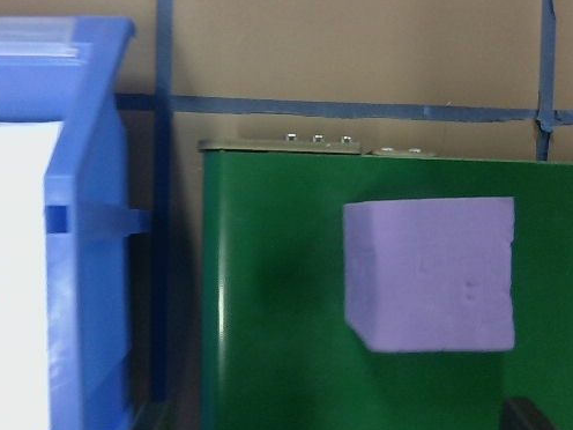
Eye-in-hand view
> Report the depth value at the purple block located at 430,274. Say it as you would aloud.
Nine inches.
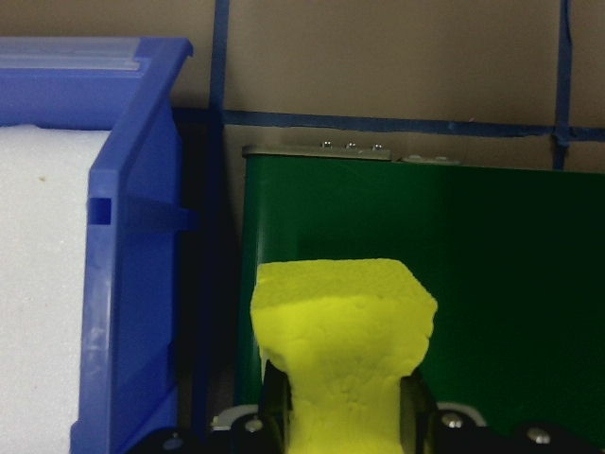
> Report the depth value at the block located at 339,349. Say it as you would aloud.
Six inches.
